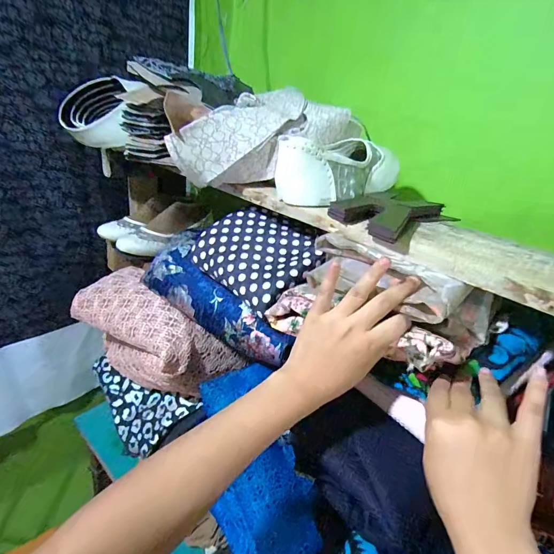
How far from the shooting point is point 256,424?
30.5 cm

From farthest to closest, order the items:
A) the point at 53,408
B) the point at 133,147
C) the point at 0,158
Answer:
the point at 53,408 → the point at 0,158 → the point at 133,147

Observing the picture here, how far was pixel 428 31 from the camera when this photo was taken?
2.526 ft

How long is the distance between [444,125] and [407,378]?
55.2 cm

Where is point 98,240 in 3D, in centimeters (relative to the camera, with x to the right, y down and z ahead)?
(-42.1, -8.6, 84.9)

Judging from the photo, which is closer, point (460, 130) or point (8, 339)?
point (460, 130)

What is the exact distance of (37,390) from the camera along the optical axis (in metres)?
0.887

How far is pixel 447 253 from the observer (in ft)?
1.222

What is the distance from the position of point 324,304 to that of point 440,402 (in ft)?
0.419

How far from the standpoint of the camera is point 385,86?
770mm

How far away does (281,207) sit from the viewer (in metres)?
0.478

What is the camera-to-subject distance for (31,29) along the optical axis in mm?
629

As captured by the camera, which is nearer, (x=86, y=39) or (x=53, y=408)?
(x=86, y=39)

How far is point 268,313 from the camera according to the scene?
0.392 meters

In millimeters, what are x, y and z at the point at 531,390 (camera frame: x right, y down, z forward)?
(191, 85, 271)

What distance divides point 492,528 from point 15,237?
0.887m

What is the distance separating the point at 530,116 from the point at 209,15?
2.378ft

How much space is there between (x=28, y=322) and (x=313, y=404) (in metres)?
0.781

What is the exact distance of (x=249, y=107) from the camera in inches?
20.11

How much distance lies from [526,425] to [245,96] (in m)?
0.512

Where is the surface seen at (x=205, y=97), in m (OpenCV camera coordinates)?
(-0.108, -0.272, 0.547)

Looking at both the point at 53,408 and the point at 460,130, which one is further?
the point at 53,408

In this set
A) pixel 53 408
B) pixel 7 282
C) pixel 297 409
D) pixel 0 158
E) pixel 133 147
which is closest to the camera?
pixel 297 409
